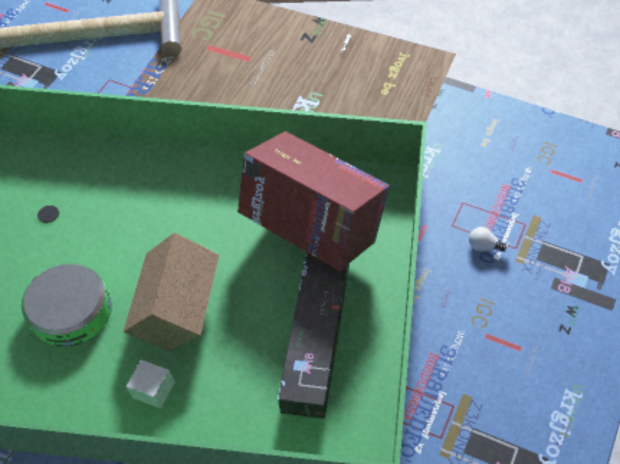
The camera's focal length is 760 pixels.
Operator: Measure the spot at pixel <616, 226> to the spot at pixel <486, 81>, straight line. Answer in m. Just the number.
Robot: 1.227
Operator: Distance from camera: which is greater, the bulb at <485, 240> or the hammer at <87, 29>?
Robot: hammer
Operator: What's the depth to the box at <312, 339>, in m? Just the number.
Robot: 0.756
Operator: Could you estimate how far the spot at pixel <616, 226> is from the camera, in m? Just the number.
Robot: 0.865
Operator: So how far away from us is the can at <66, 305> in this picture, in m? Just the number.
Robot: 0.792
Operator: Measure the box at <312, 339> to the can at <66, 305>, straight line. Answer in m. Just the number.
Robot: 0.255
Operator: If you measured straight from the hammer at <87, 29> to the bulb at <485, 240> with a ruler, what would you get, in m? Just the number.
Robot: 0.601
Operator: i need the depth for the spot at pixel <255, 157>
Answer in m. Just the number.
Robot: 0.784
